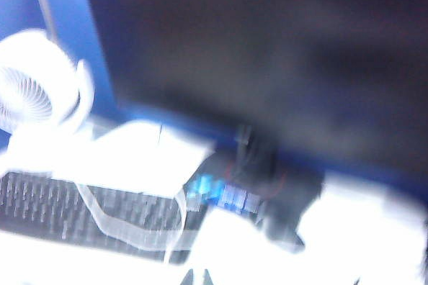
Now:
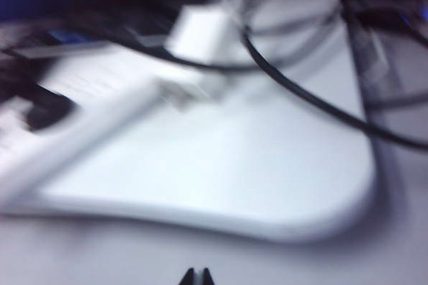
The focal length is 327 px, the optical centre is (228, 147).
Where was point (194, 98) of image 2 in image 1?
out of view
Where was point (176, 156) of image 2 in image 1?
out of view
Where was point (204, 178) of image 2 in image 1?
out of view
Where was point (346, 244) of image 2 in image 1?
out of view
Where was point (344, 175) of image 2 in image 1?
out of view
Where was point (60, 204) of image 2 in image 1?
out of view
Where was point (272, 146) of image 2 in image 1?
out of view
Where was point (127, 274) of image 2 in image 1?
out of view
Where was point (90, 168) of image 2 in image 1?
out of view
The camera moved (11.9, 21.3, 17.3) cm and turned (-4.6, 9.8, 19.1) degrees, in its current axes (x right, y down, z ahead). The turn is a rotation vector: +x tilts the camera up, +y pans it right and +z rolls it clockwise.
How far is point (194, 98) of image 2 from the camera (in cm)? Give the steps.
In image 1: out of view, so can't triangulate
Depth by eye ~ 27.5 cm
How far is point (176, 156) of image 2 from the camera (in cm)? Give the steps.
In image 1: out of view, so can't triangulate
Depth by eye ~ 22.3 cm
